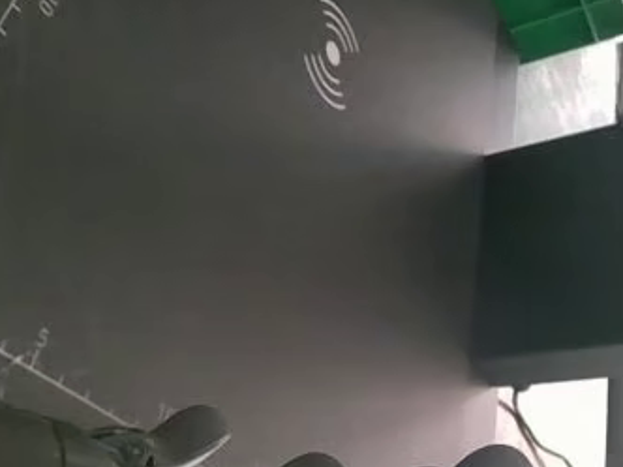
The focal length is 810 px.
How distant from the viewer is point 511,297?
44.2 centimetres

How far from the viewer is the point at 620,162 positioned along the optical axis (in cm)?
44.8

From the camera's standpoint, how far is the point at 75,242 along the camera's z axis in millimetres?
232

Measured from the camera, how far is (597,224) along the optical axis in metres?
0.43

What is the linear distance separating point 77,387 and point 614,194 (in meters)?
0.32

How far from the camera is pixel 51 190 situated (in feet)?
0.75

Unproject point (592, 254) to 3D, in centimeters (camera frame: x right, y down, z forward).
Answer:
(15.0, 1.1, 42.8)

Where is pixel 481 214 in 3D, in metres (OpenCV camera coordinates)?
(0.102, -0.011, 0.483)

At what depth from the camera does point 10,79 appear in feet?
0.73

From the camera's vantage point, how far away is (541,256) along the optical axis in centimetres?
44.3

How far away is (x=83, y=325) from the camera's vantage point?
8.98 inches

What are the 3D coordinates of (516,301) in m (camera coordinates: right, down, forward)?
(0.112, 0.037, 0.438)

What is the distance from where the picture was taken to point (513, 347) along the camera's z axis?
16.75 inches
